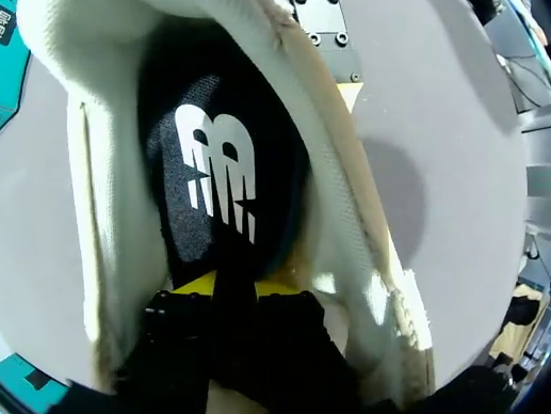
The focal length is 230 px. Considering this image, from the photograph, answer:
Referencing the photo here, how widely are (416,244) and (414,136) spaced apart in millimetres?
77

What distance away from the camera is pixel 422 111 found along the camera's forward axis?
5.23 inches

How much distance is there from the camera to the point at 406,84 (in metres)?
0.13

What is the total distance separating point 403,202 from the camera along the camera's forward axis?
5.45 inches

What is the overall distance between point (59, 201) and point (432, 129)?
0.998 feet

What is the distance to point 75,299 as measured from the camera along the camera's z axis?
0.13 meters

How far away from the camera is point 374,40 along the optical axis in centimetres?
12.5

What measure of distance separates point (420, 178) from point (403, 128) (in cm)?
3.7

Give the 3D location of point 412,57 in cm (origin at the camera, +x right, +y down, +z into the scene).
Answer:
(11.8, -11.6, 12.8)

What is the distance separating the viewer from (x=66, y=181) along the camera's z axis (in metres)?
0.12

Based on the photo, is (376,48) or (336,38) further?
(376,48)

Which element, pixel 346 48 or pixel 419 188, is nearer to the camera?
pixel 346 48

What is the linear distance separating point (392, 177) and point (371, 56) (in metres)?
0.09

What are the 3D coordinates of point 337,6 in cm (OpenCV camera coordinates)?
(3.0, -8.2, 6.4)

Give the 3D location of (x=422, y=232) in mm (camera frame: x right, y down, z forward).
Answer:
(111, 20, 142)

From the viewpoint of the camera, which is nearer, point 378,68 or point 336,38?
point 336,38

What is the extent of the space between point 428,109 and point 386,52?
5.3 cm

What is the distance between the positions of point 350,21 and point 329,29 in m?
0.09

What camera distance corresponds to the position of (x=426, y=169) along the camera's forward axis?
5.41 inches

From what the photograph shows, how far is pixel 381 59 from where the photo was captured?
12.7cm

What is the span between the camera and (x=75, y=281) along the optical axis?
13.1cm
